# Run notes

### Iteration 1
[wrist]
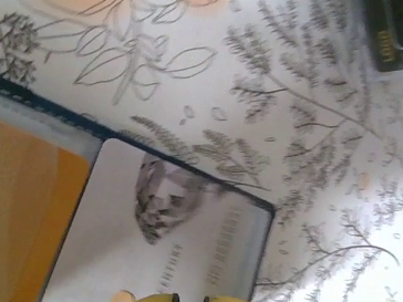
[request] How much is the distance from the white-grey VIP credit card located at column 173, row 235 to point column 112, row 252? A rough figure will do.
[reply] 21 mm
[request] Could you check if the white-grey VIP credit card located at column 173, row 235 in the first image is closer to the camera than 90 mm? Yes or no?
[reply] No
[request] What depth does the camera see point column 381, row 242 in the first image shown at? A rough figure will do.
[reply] 240 mm

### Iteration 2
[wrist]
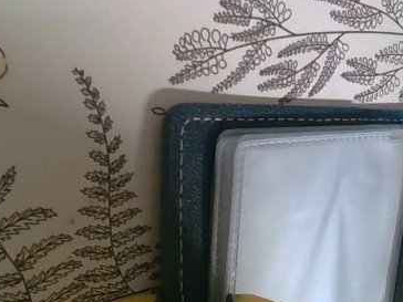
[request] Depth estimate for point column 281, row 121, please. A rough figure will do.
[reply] 100 mm
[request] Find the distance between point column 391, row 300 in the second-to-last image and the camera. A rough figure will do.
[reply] 258 mm
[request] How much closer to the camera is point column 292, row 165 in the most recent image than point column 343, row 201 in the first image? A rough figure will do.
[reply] 109 mm
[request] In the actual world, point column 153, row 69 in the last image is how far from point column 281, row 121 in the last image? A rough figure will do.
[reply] 33 mm
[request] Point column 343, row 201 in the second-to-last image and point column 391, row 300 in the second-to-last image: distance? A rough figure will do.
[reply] 93 mm
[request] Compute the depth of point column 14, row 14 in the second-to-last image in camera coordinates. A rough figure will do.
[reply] 99 mm
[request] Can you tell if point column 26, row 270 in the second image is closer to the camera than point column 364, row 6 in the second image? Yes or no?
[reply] Yes
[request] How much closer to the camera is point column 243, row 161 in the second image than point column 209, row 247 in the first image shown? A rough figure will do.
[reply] 53 mm
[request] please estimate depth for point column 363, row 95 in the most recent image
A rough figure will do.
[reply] 118 mm
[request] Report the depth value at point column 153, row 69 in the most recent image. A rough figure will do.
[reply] 86 mm
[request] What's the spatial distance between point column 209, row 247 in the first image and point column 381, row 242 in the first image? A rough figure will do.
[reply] 138 mm
